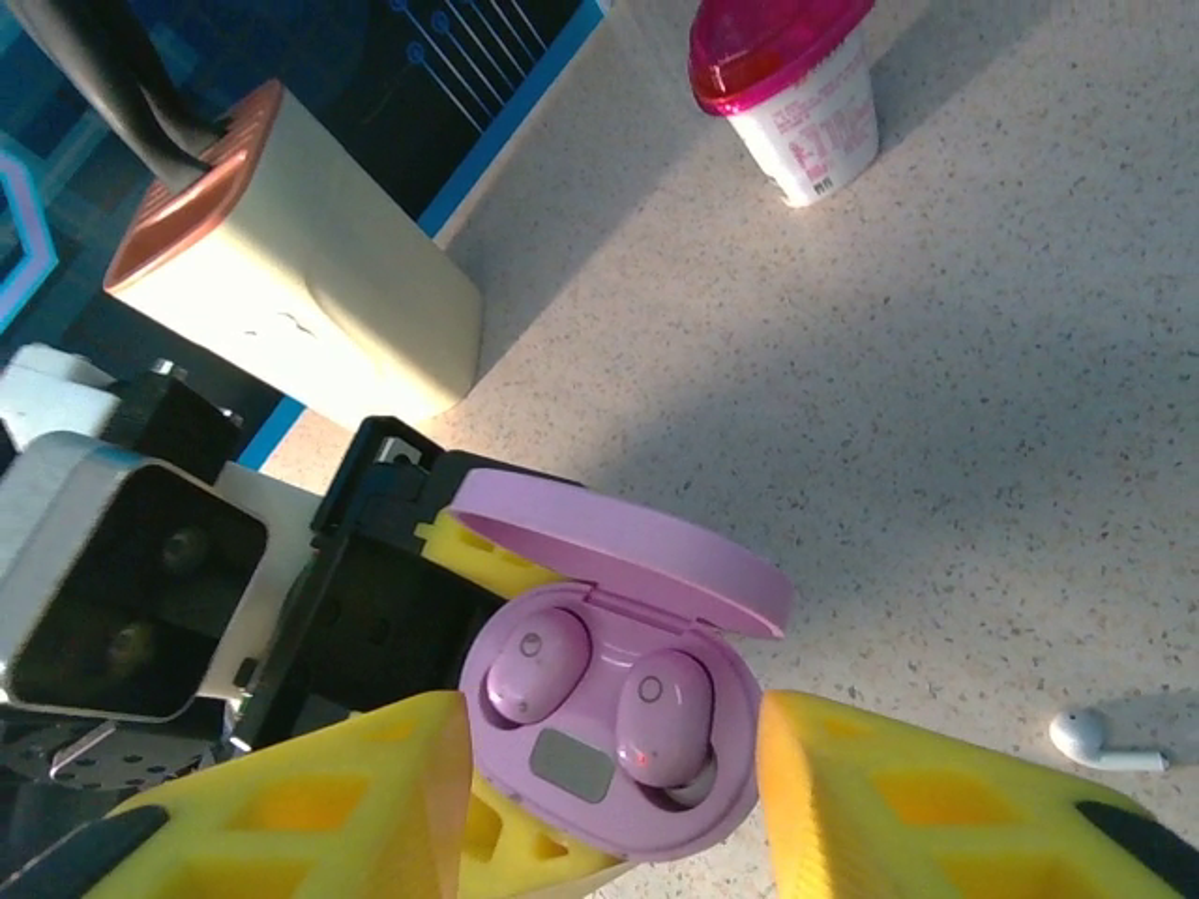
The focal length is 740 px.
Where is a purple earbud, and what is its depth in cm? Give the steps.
Pixel: (538, 665)
Opposite edges: (504, 718), (573, 615)
Apparent size = sqrt((573 - 504)^2 + (718 - 615)^2) = 124 px
True size: about 2.2 cm
Distance from the camera = focal length * true size / apparent size = 740 * 2.2 / 124 = 13.1 cm
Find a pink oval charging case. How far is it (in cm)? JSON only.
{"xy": [619, 553], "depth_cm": 10.2}
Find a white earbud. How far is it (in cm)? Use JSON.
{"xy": [1076, 729], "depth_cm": 24.9}
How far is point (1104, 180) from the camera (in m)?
0.35
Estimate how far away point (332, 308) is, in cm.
44.7
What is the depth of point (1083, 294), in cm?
32.7
